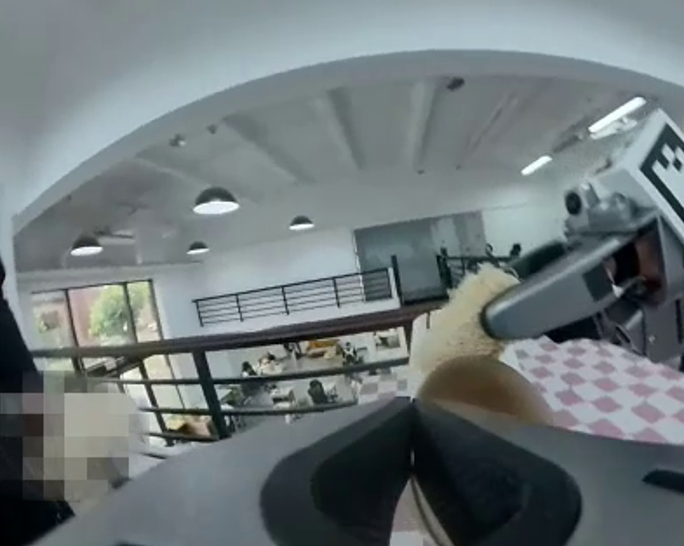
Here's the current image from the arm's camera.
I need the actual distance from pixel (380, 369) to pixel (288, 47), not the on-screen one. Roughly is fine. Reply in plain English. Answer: Roughly 5 ft in a straight line.
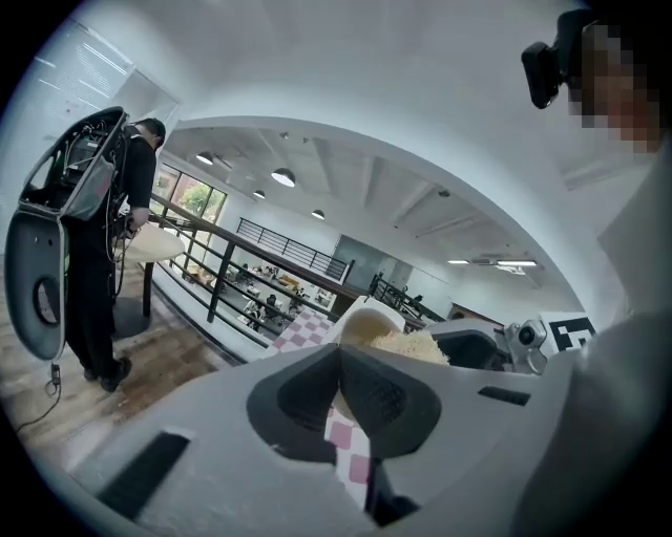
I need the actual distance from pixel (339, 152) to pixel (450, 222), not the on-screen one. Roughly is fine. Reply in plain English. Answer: Roughly 13 ft in a straight line.
